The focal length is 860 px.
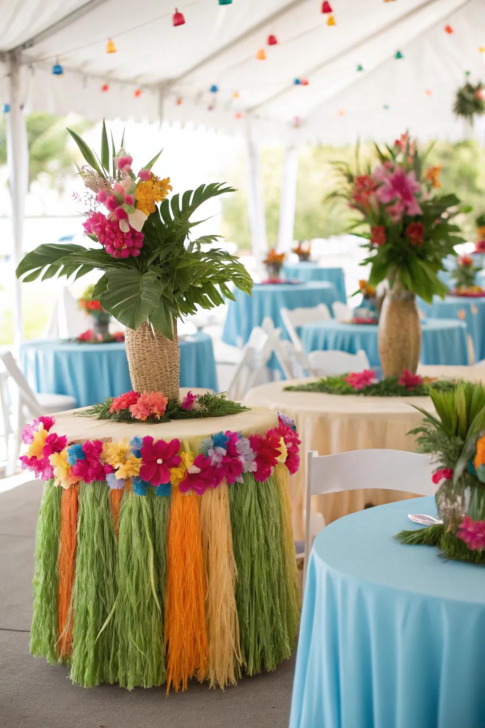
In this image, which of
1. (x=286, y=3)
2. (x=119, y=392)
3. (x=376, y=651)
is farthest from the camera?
(x=286, y=3)

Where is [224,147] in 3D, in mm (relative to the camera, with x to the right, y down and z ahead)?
(-621, -7578, 30219)

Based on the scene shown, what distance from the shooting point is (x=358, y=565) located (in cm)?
187

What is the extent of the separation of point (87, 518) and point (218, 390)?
407 centimetres

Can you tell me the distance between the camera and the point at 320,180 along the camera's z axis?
2988 cm

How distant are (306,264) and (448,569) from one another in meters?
10.8

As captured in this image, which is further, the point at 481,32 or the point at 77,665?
the point at 481,32

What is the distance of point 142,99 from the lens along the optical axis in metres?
8.76

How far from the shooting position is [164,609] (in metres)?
2.80

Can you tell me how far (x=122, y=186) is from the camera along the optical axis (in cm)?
288

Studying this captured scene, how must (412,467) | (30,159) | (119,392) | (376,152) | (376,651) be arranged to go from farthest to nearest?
(30,159), (119,392), (376,152), (412,467), (376,651)

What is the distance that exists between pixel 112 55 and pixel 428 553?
672 centimetres

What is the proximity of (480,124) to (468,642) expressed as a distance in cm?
1186

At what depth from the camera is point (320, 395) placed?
420cm

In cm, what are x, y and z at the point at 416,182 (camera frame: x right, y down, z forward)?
(77, -80, 382)

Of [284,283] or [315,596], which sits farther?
[284,283]

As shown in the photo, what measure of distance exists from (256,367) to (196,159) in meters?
23.0

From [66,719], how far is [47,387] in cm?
325

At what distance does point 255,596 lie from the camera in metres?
2.87

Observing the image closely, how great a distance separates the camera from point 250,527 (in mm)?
2859

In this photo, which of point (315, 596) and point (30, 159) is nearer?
point (315, 596)

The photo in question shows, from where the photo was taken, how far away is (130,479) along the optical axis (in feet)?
9.11

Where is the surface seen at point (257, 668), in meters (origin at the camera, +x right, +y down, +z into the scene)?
(0.05, 1.03, 2.91)
